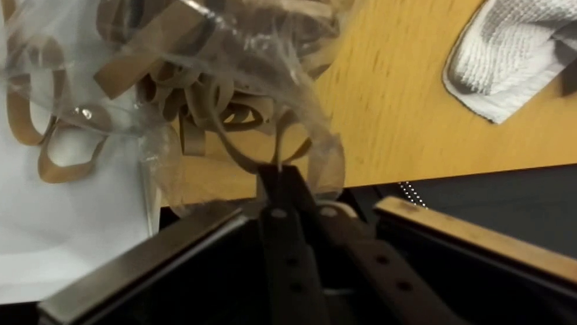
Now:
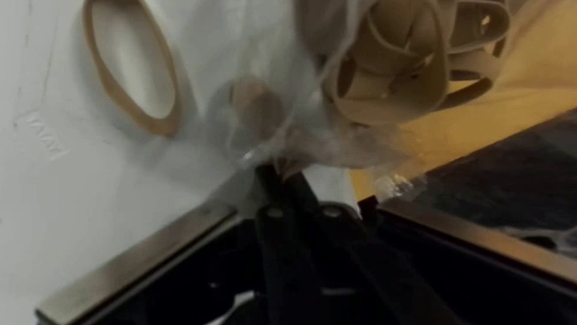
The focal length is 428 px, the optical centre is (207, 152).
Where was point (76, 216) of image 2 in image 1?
out of view
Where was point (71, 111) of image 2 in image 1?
out of view
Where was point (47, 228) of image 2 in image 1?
out of view
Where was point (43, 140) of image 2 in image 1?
out of view
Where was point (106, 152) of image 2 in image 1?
out of view
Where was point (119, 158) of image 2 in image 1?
out of view
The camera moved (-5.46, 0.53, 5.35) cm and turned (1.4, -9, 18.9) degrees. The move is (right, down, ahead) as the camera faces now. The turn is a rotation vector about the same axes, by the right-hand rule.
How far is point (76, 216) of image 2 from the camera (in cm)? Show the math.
In image 1: out of view, so can't triangulate
Depth ≈ 17.8 cm
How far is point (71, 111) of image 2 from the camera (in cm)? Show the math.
In image 1: out of view, so can't triangulate
Depth ≈ 15.4 cm
